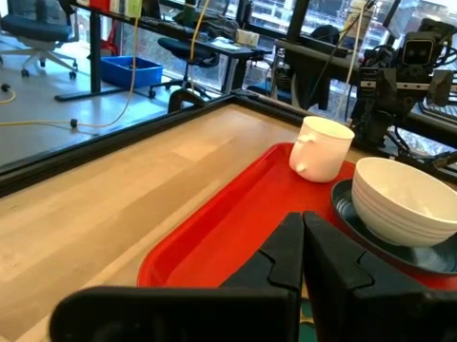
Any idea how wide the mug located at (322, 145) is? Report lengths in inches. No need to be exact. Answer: 3
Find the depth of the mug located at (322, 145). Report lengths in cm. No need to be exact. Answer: 48
